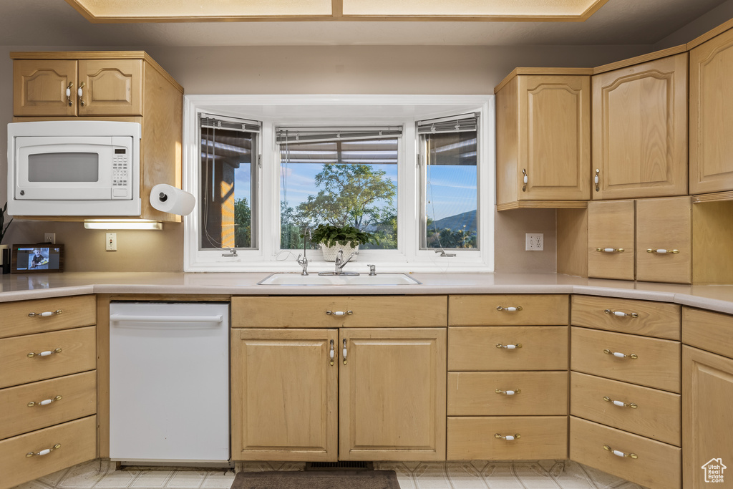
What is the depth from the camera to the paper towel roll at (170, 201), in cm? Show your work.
Edge pixels: (150, 192), (194, 207)
Actual size across the line of sight ≈ 24.2 cm
Size in pixels = √((194 − 150)² + (207 − 192)²) = 46 px
Focal length ≈ 380 px
Distance from the camera = focal length × actual size / size in pixels = 380 × 24.2 / 46 = 199.9 cm
